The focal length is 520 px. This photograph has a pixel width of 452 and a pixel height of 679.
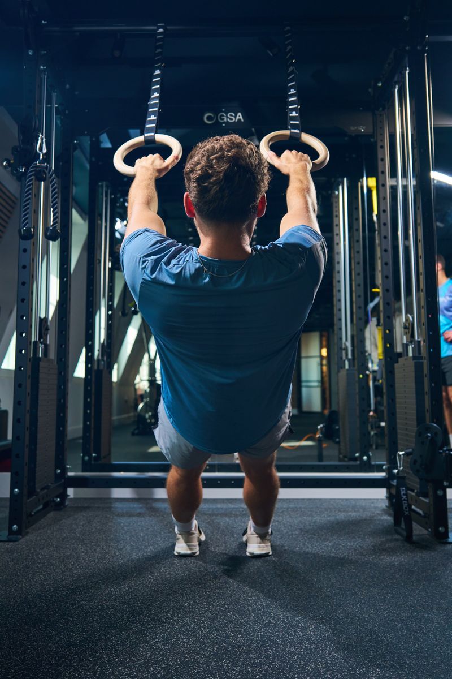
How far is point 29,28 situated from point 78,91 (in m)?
0.78

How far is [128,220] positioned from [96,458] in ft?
8.81

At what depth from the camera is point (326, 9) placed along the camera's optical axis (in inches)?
112

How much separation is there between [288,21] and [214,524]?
7.79 ft

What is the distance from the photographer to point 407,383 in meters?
2.52

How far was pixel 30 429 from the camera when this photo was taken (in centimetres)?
258

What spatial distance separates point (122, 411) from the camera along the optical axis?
37.9ft

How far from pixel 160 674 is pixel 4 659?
0.38 metres

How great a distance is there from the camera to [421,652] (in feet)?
4.09

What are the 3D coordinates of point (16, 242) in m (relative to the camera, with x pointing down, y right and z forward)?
(-0.90, -1.94, 4.81)

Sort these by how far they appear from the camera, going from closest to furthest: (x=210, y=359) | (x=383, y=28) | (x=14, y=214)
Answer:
(x=210, y=359), (x=383, y=28), (x=14, y=214)

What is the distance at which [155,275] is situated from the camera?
1.34 meters

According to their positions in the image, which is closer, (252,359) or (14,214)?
(252,359)

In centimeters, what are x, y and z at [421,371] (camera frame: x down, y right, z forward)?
(15, 90, 240)

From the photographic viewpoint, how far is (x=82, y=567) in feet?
6.24

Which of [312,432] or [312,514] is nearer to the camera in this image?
[312,514]

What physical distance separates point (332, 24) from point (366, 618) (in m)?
2.46

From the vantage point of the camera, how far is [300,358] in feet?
61.1

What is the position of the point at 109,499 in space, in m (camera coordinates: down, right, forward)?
(0.98, -0.71, 3.18)

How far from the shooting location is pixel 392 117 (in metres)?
3.25

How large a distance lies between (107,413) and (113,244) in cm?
137

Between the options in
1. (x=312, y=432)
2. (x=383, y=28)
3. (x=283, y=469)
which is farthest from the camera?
(x=312, y=432)

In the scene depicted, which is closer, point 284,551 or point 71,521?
point 284,551
